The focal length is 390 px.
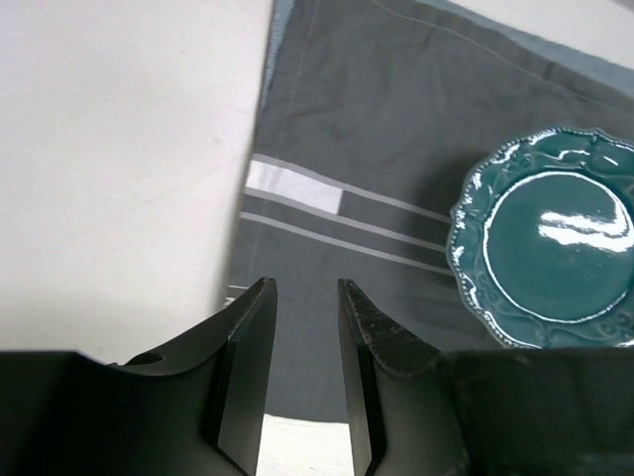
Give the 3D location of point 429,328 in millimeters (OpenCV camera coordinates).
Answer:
(110, 85, 388)

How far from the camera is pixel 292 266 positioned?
1.130 ft

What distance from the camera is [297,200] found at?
34.3 centimetres

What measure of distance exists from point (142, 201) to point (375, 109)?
0.728 ft

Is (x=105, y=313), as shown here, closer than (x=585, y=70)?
Yes

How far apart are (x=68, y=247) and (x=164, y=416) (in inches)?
11.73

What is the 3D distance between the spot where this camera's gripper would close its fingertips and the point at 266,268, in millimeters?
191

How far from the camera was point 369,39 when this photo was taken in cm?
35.8

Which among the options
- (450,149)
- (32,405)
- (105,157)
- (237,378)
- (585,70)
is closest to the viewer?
(32,405)

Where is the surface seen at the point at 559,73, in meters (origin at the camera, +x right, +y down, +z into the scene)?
(0.264, -0.187, 0.423)

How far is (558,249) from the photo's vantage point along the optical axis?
0.341 m

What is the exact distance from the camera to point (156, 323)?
31.4cm

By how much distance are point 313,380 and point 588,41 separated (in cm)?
48.7

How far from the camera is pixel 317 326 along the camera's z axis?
354mm

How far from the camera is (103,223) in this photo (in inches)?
11.89

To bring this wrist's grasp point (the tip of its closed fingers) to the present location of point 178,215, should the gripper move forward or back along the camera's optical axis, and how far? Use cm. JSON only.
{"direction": "forward", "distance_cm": 16.8}

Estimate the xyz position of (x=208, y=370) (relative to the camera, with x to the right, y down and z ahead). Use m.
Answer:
(-0.019, 0.022, 0.068)

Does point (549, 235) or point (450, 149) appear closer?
point (549, 235)

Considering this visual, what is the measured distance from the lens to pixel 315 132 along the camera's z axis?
34.6cm

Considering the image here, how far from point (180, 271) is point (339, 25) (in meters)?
0.260

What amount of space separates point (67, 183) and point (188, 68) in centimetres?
13.2

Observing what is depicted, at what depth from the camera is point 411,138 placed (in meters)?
0.375

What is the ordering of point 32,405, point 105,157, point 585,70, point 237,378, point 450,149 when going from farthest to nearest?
point 585,70
point 450,149
point 105,157
point 237,378
point 32,405

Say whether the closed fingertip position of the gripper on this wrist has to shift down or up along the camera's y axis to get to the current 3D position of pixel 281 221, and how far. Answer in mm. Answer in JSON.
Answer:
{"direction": "up", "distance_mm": 35}

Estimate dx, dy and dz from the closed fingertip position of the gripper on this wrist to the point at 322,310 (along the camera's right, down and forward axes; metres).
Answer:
(0.008, 0.045, 0.206)

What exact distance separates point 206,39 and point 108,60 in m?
0.079
